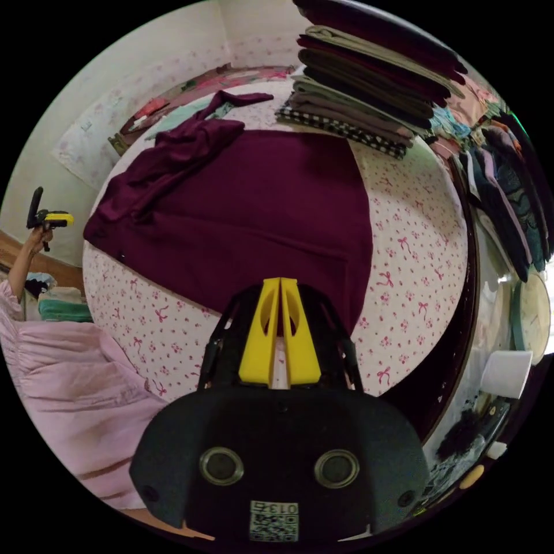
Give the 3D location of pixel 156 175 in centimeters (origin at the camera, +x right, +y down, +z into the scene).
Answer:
(-28.0, -24.3, 25.9)

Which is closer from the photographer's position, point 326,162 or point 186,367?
point 186,367

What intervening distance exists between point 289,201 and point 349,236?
0.107 m

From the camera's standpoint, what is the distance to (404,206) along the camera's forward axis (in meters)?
0.233

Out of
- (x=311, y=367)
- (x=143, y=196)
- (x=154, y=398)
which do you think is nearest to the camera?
(x=311, y=367)

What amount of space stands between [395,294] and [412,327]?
0.063 meters

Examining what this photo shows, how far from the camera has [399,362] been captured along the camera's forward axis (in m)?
0.182

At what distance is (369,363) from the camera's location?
7.34 inches

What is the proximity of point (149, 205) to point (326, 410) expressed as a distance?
392 millimetres

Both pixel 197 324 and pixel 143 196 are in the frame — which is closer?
pixel 197 324

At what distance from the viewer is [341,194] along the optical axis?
0.772ft

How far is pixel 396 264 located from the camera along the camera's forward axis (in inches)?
8.37

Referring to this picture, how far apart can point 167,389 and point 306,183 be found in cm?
41.8

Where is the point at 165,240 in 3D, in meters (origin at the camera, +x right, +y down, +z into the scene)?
(-0.186, -0.067, 0.224)

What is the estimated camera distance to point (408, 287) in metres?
0.204

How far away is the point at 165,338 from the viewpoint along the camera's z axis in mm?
209

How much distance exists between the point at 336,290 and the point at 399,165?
0.359 m

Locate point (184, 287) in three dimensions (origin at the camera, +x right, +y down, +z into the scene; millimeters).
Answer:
(-136, 8, 211)

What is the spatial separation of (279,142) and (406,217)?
11.81 inches

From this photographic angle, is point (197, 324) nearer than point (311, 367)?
No

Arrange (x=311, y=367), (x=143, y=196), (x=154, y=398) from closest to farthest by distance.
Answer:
(x=311, y=367), (x=154, y=398), (x=143, y=196)

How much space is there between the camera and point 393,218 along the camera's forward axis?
0.750ft

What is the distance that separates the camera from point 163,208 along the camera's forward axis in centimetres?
24.3
